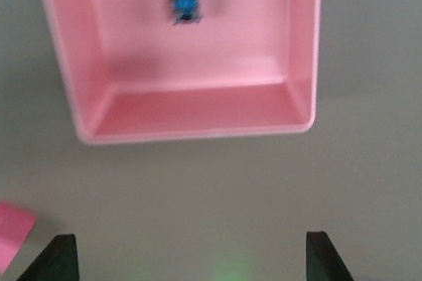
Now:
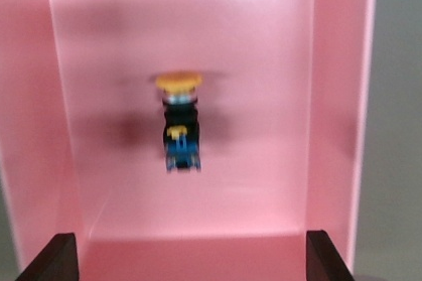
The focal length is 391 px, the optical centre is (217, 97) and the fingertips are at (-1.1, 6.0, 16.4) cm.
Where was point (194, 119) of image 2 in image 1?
out of view
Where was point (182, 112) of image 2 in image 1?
out of view
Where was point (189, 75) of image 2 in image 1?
out of view
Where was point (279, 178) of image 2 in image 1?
[265, 38]
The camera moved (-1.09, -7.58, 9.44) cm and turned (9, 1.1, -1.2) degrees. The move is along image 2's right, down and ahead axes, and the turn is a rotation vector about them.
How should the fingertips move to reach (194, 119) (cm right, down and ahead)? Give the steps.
Same point in image 1: out of view, so can't triangulate
Depth ≈ 32.5 cm
Right of the camera = (x − centre x) × depth / focal length = (194 − 217) × 32.5 / 391 = -1.9 cm
Down from the camera = (y − centre y) × depth / focal length = (119 − 97) × 32.5 / 391 = 1.8 cm
From the fingertips = (right, down, depth) − fingertips = (-1.9, 1.8, 32.5) − (-1.1, 6.0, 16.4) = (-0.8, -4.2, 16.1) cm
Between the fingers? no
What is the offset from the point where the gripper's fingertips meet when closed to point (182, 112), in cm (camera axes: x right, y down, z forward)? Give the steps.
Same point in image 1: out of view, so can't triangulate
Depth ≈ 32.1 cm
Right of the camera = (x − centre x) × depth / focal length = (182 − 217) × 32.1 / 391 = -2.9 cm
Down from the camera = (y − centre y) × depth / focal length = (112 − 97) × 32.1 / 391 = 1.2 cm
From the fingertips = (right, down, depth) − fingertips = (-2.9, 1.2, 32.1) − (-1.1, 6.0, 16.4) = (-1.8, -4.8, 15.7) cm
Between the fingers? no
